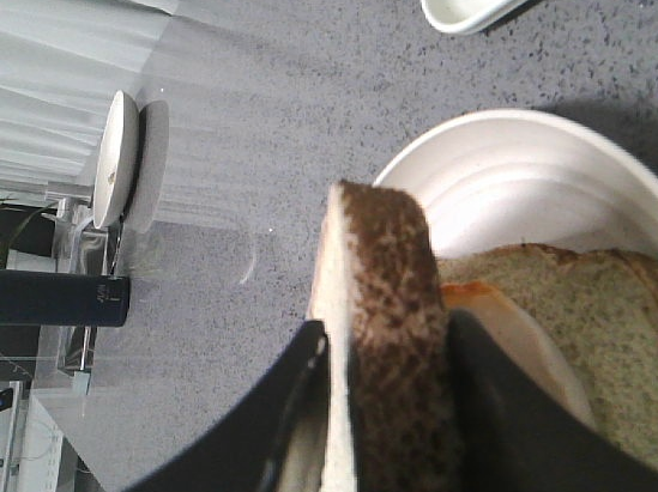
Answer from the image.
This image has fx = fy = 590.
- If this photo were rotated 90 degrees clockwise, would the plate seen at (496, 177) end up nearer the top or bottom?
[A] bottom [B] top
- [A] bottom
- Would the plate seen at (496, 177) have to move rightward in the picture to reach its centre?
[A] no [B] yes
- [A] no
